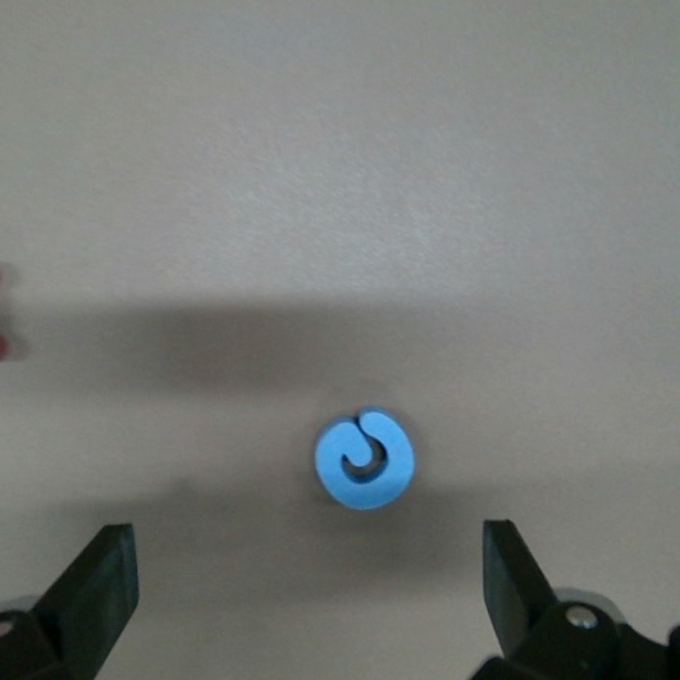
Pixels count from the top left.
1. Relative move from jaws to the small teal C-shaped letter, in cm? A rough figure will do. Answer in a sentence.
My fingers reach the small teal C-shaped letter once I move 2cm right, 1cm up and 3cm forward.
